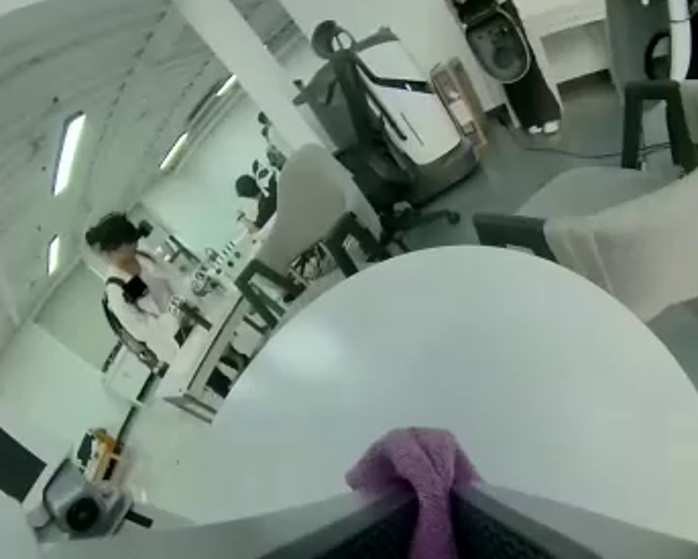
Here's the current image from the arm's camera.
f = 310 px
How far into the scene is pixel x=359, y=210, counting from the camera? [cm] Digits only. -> 77.8
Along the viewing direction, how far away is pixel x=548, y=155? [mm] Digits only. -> 1625
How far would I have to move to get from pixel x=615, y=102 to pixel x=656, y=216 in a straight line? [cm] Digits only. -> 260.5
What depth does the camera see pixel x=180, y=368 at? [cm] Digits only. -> 149.3
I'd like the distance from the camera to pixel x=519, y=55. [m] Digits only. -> 1.701
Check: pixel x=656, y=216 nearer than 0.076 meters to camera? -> no
